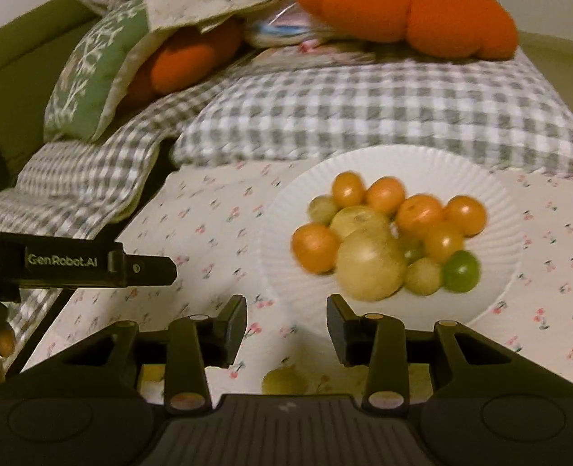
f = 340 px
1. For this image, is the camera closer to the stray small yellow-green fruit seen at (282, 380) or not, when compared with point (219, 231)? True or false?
True
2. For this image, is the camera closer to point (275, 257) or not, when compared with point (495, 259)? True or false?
False
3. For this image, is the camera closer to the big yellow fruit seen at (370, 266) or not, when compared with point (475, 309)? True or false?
False
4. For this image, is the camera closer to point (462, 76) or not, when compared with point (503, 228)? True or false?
False
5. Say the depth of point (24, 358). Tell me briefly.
Estimated at 289 millimetres.
